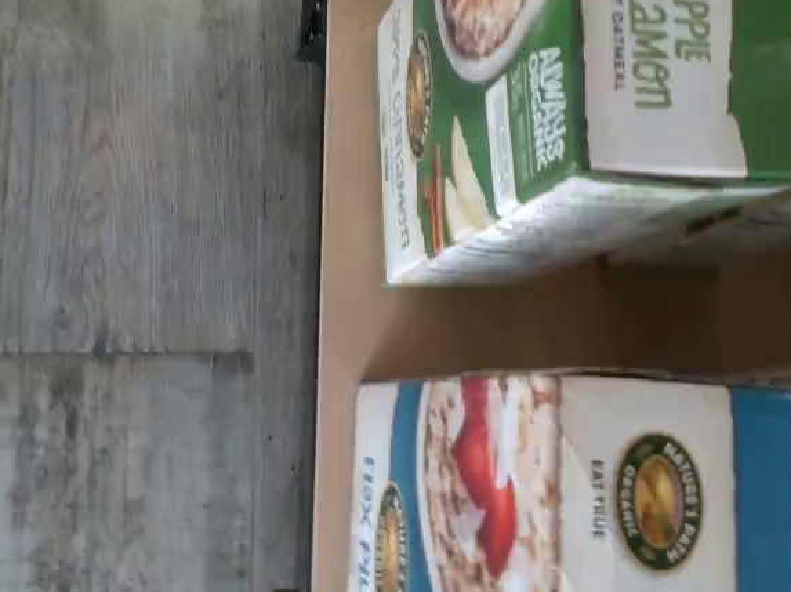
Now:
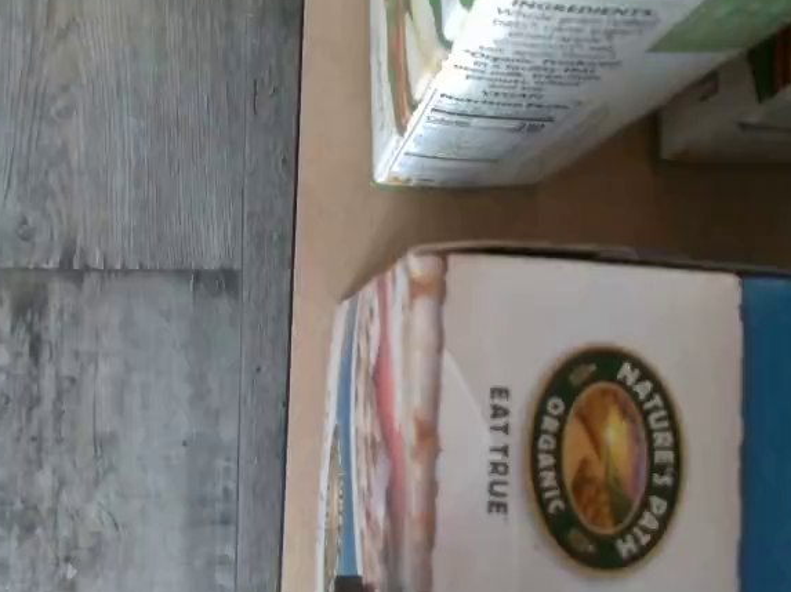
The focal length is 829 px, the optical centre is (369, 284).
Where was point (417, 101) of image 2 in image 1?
[455, 241]
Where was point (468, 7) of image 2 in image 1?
[523, 202]
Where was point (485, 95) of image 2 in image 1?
[510, 242]
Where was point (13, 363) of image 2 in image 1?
[51, 438]
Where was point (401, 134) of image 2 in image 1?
[430, 257]
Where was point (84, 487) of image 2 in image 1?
[116, 549]
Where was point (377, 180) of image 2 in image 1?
[389, 282]
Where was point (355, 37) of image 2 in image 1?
[367, 166]
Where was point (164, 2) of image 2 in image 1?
[186, 121]
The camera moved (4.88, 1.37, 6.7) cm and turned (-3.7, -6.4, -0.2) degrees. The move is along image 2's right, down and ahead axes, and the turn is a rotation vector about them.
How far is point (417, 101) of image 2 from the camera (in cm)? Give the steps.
Same point in image 1: (455, 241)
Lens distortion: small
Corrected for the turn = (455, 241) rotated by (3.7, 6.4, 0.2) degrees = (551, 186)
Disparity in x = 551 − 417 = 134 px
Pixels from centre = 551 − 369 = 182 px
Depth = (focal length × move right − pixels from centre × move ahead) / disparity = (829 × 4.88 − 182 × 6.7) / 134 = (4045.52 − 1219.4) / 134 = 2826.12 / 134 = 21.1 cm
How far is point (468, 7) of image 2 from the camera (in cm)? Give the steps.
Same point in image 1: (523, 202)
Lens distortion: small
Corrected for the turn = (523, 202) rotated by (3.7, 6.4, 0.2) degrees = (623, 145)
Disparity in x = 623 − 468 = 155 px
Pixels from centre = 623 − 369 = 254 px
Depth = (focal length × move right − pixels from centre × move ahead) / disparity = (829 × 4.88 − 254 × 6.7) / 155 = (4045.52 − 1701.8) / 155 = 2343.72 / 155 = 15.1 cm
